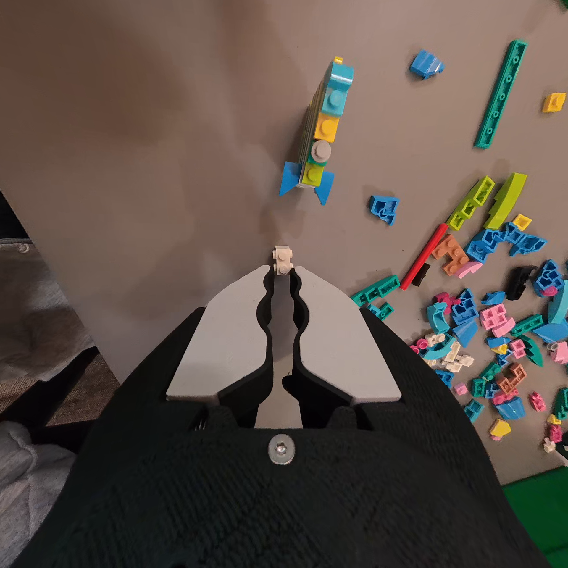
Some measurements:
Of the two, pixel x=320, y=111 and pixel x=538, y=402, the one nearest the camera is pixel x=320, y=111.
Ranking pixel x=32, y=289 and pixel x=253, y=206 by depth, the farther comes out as pixel x=32, y=289.
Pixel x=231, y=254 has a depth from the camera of 0.146 meters.
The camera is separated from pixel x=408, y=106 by 0.128 meters.
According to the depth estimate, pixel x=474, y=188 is 0.143 meters from the camera.
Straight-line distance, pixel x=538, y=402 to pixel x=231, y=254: 0.289 meters.
